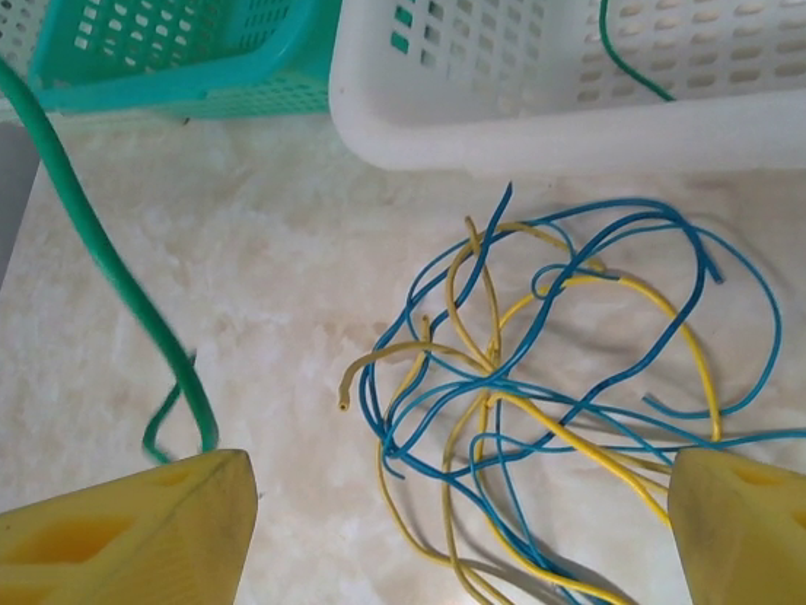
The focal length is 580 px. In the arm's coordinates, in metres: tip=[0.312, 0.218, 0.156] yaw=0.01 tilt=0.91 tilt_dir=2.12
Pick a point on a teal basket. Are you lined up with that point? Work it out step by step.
Teal basket: at (191, 10)
Going straight down, the gripper lands at: (674, 453)
Offset right in the picture ~ -0.295 m
Offset up in the picture ~ 0.302 m
Picture right, in the arm's axes = (cos(yaw), sin(yaw)) = (cos(0.01), sin(0.01)) = (1.000, 0.010)
Picture up, in the arm's axes = (-sin(yaw), cos(yaw)) = (-0.010, 1.000)
Move = offset right * picture right + offset up * picture up = -0.295 * (1.000, 0.010) + 0.302 * (-0.010, 1.000) = (-0.298, 0.299) m
Target = tip + move = (0.312, 0.218) + (-0.298, 0.299) = (0.014, 0.517) m
Distance to move = sqrt((-0.298)**2 + 0.299**2) = 0.422 m
Lined up (within 0.02 m)? 0.422 >= 0.02, so no
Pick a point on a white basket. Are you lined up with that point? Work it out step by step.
White basket: at (777, 15)
Going straight down, the gripper lands at: (674, 453)
Offset right in the picture ~ 0.059 m
Offset up in the picture ~ 0.160 m
Picture right, in the arm's axes = (cos(yaw), sin(yaw)) = (cos(0.01), sin(0.01)) = (1.000, 0.010)
Picture up, in the arm's axes = (-sin(yaw), cos(yaw)) = (-0.010, 1.000)
Move = offset right * picture right + offset up * picture up = 0.059 * (1.000, 0.010) + 0.160 * (-0.010, 1.000) = (0.057, 0.161) m
Target = tip + move = (0.312, 0.218) + (0.057, 0.161) = (0.369, 0.379) m
Distance to move = sqrt(0.057**2 + 0.161**2) = 0.171 m
Lined up (within 0.02 m)? 0.171 >= 0.02, so no
